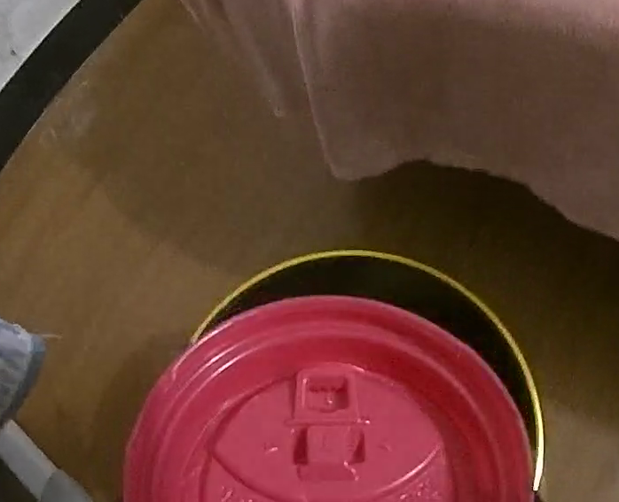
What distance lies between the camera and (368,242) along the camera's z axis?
0.632 m

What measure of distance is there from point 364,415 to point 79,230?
2.390ft

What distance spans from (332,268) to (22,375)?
25.4 cm

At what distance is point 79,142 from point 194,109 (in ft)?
0.691

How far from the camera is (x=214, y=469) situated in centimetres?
11.1

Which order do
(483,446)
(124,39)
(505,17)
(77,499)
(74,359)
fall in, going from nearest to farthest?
(483,446), (505,17), (77,499), (74,359), (124,39)

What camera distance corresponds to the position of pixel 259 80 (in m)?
0.506

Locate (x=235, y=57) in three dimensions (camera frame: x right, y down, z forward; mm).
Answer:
(-70, -186, 494)

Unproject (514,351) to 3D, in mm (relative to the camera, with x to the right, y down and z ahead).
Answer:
(121, 56, 300)

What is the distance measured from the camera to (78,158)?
818 mm

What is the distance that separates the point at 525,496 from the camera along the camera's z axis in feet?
0.303

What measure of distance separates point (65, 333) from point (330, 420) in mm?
665

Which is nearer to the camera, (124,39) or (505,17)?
(505,17)

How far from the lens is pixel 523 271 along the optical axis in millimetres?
575

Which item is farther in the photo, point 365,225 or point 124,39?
point 124,39

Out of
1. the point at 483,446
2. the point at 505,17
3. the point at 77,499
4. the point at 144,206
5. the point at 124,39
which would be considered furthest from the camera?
the point at 124,39

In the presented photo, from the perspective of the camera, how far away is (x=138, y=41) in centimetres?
91.2

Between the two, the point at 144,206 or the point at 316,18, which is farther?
the point at 144,206

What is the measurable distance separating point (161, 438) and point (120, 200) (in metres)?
0.699

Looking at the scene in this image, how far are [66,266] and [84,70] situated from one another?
16.35 inches

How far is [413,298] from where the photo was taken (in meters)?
0.370

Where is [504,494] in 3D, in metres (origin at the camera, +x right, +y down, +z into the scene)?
(0.039, 0.047, 0.095)

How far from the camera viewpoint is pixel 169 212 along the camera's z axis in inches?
28.37
